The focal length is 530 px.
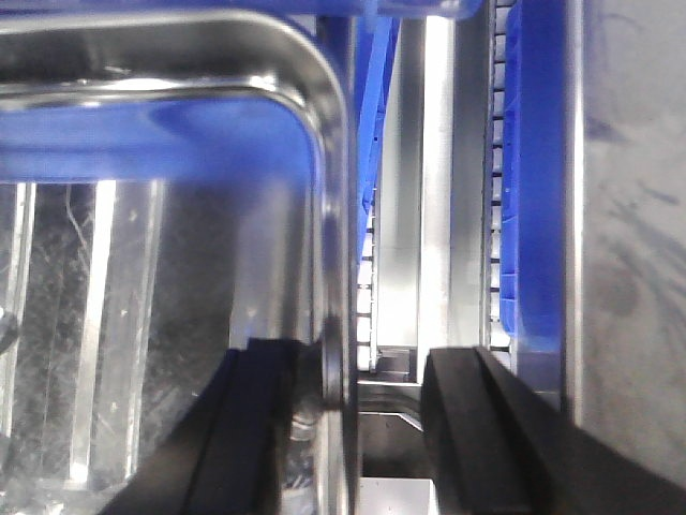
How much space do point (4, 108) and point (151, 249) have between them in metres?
0.058

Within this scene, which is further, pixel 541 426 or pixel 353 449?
pixel 353 449

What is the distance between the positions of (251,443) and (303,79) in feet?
0.265

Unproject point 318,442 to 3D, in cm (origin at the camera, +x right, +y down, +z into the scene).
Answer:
(-0.5, 4.5, 11.7)

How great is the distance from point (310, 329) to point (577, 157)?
0.077 metres

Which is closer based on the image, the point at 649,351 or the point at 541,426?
the point at 541,426

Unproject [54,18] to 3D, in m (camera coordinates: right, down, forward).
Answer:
(-0.065, -0.050, 0.119)

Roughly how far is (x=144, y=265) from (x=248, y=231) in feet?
0.102

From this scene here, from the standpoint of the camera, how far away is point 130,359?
147mm

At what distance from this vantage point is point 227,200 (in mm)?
146

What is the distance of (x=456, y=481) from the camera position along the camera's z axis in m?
0.082

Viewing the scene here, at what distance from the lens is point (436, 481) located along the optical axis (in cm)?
10.0

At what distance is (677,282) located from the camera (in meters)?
0.108

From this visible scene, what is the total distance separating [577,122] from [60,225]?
0.474 ft

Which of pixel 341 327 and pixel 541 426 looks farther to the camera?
pixel 341 327

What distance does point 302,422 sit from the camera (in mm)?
127

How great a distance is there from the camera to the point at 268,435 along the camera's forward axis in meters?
0.085

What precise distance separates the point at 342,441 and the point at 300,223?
0.188ft

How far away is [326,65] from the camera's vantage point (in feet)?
0.370

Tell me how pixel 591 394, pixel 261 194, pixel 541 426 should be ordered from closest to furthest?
pixel 541 426
pixel 591 394
pixel 261 194

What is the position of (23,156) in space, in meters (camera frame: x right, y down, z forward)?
(-0.097, -0.025, 0.160)

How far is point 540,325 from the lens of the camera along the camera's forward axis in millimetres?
118

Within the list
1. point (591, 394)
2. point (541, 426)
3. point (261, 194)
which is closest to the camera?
point (541, 426)
